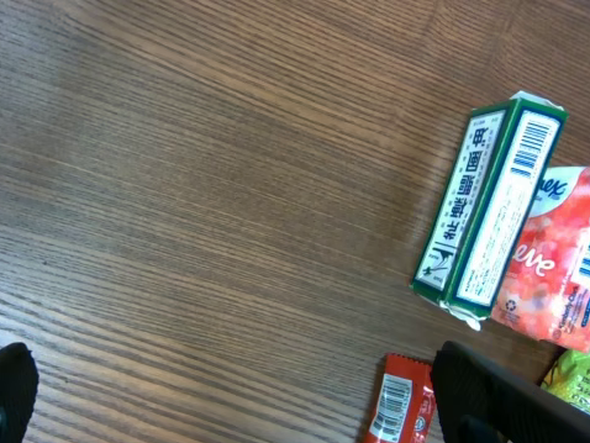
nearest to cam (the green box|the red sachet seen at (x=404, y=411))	The green box
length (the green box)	97mm
